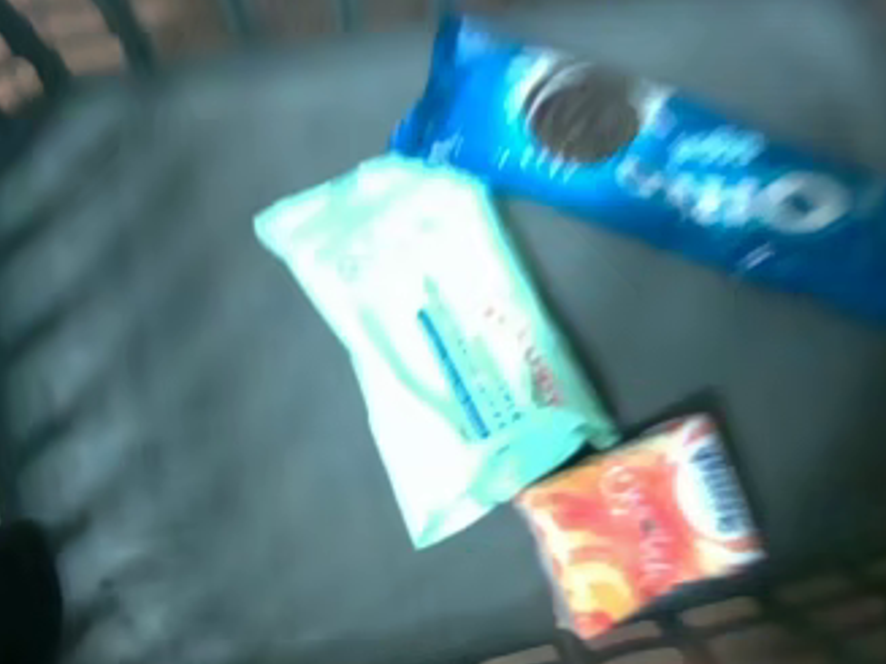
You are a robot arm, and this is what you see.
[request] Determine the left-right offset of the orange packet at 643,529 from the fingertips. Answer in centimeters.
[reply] That's 5.8 cm to the right.
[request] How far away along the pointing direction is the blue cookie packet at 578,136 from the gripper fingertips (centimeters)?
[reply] The blue cookie packet at 578,136 is 23.9 cm ahead.
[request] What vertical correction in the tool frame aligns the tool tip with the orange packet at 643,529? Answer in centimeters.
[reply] For the arm to point straight at the orange packet at 643,529, its up/down shift in the gripper's frame is 14.0 cm down.
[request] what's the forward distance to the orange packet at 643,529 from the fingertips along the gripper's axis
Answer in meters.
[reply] About 0.157 m.
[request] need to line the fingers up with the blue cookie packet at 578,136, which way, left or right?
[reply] Going by the photo, right.
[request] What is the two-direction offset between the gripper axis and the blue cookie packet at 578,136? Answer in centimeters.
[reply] The gripper should go 3.9 cm to the right and 2.9 cm down.
